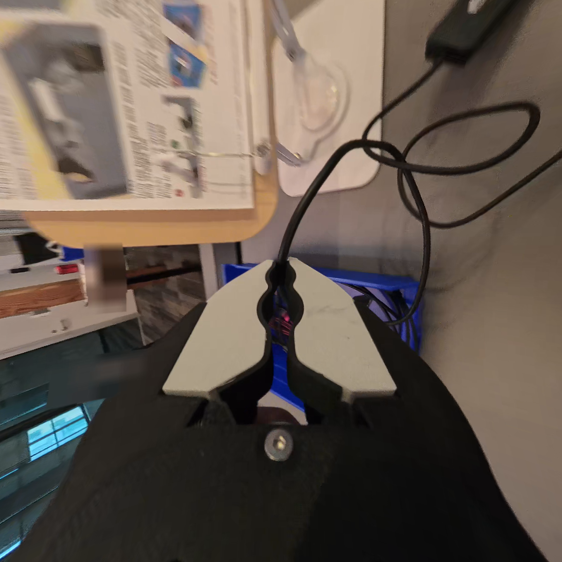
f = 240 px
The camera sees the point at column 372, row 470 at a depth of 4.5 cm.
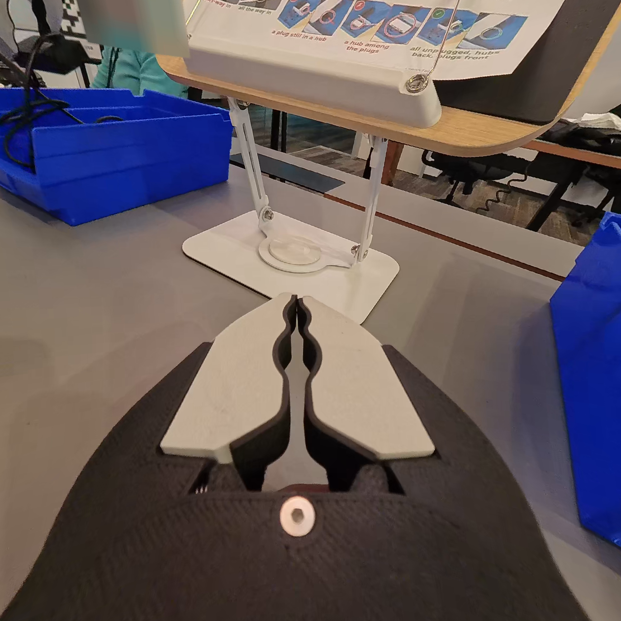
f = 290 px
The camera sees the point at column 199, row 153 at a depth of 41.2 cm.
